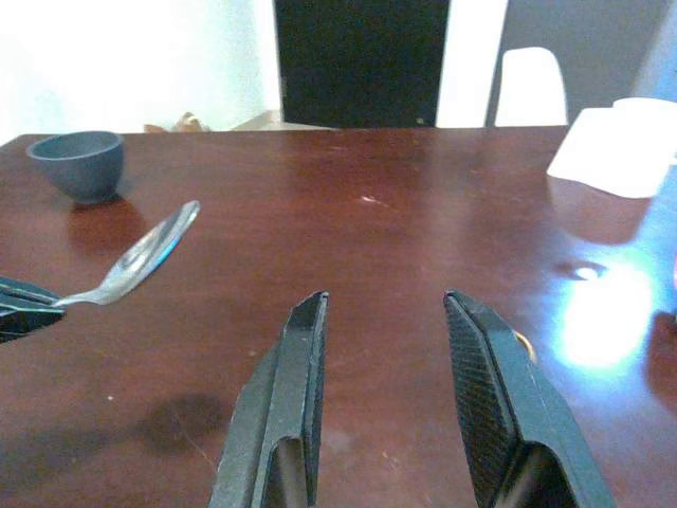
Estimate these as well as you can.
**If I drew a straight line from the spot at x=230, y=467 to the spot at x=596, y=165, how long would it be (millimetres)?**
distance from the spot at x=230, y=467 to the spot at x=596, y=165 is roughly 550 mm

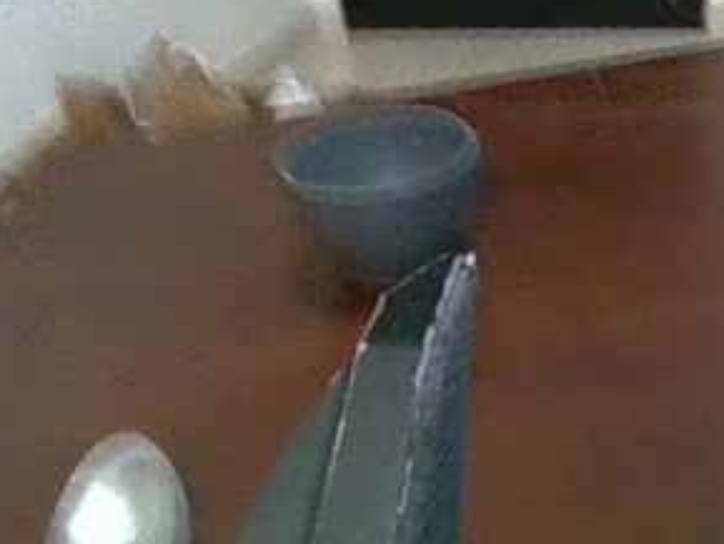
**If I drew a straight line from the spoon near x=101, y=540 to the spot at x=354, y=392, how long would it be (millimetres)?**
distance from the spoon near x=101, y=540 to the spot at x=354, y=392 is roughly 283 mm

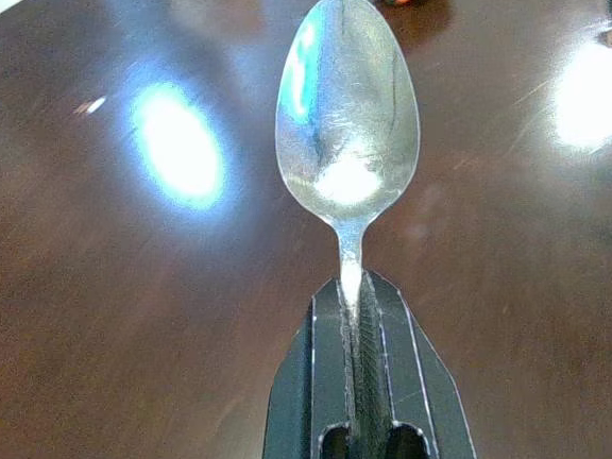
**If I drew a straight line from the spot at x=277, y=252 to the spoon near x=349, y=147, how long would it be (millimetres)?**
distance from the spot at x=277, y=252 to the spoon near x=349, y=147 is roughly 107 mm

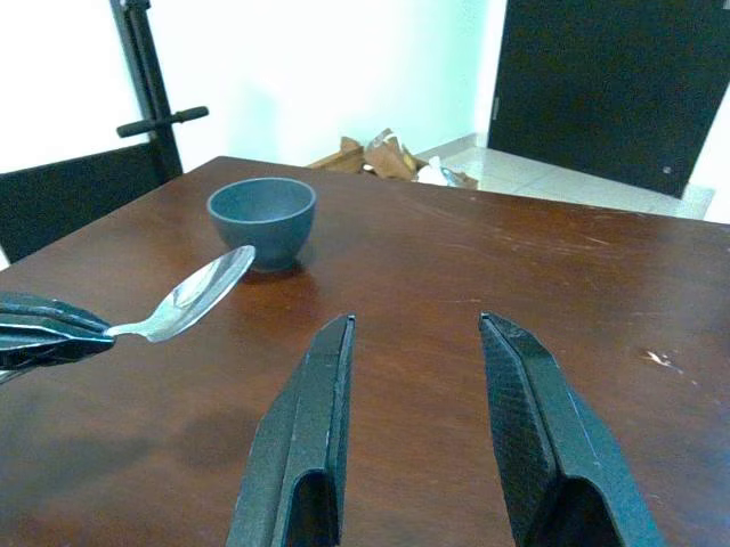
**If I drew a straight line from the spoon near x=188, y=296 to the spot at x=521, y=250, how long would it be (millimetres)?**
distance from the spoon near x=188, y=296 to the spot at x=521, y=250 is roughly 331 mm

